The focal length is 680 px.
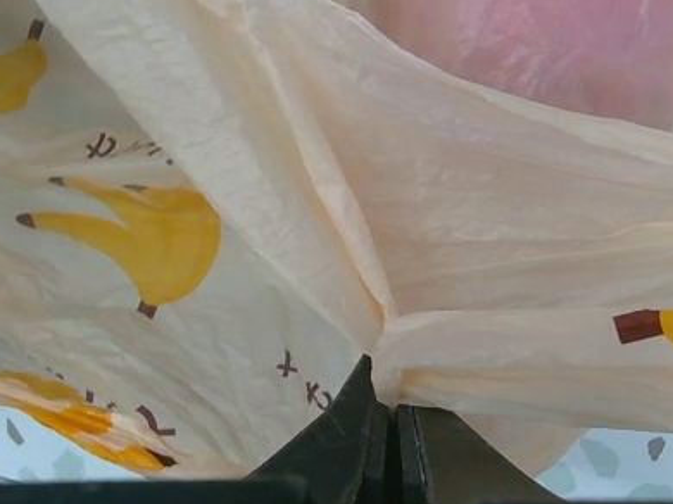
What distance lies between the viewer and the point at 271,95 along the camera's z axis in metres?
0.160

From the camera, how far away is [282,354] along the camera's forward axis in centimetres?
22.8

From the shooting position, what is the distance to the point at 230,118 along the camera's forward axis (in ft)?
0.527

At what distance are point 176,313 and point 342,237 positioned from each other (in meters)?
0.110

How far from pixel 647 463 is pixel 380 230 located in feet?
0.415

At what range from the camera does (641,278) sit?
152 millimetres

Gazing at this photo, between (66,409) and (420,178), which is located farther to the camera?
(66,409)

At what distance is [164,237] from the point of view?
239mm

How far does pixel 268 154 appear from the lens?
6.23 inches

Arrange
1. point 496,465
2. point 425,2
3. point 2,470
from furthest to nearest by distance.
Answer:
point 2,470
point 425,2
point 496,465

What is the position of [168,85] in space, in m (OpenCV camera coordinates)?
(-0.039, -0.039, 0.164)

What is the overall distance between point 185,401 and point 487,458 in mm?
173

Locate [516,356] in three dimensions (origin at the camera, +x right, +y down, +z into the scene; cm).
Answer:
(3.1, 1.8, 11.5)

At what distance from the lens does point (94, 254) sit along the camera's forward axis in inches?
9.80

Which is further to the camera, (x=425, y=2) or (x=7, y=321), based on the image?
(x=7, y=321)

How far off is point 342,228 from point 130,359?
13.2cm

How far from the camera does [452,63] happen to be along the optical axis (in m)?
0.201

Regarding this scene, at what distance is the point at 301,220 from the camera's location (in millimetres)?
152

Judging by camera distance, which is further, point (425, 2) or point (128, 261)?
point (128, 261)

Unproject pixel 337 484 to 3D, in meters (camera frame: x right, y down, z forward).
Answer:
(0.000, 0.027, 0.079)

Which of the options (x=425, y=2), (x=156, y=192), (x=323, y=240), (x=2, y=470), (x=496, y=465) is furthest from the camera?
(x=2, y=470)

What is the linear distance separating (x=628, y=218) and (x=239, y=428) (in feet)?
0.489

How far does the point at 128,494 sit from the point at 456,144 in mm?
144
